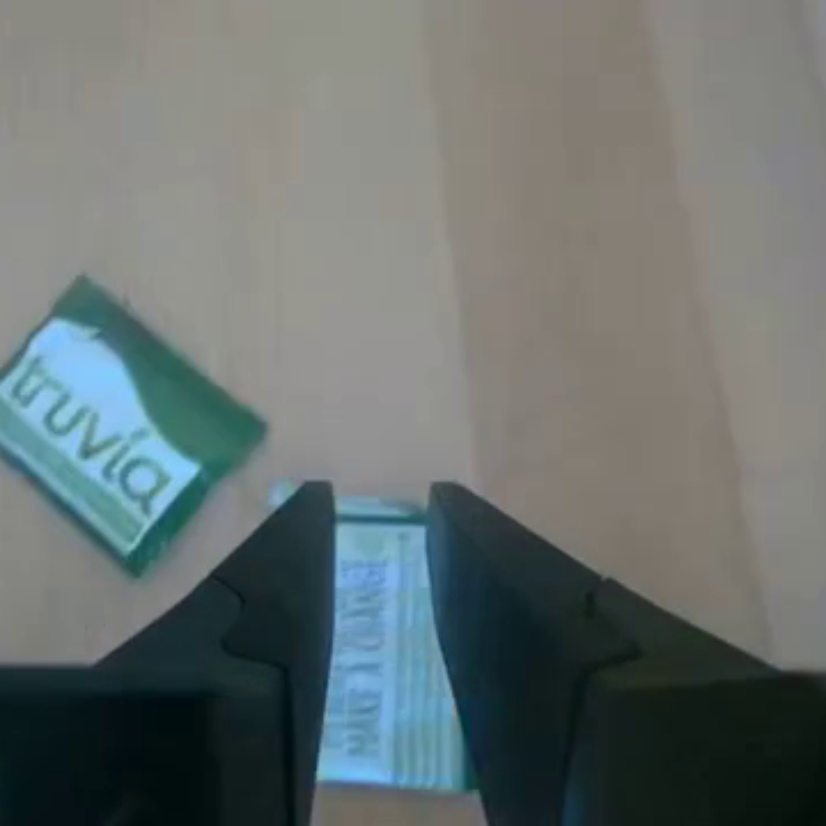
- Suppose each object is pasted where the other one was. Is the green packet @ x=115, y=425 now to the right or left of the pale packet @ x=377, y=620?
= right
- To crop the green packet @ x=115, y=425 out of this picture while leaving the pale packet @ x=377, y=620 in, which edge, left or right, should the crop come from?
= left
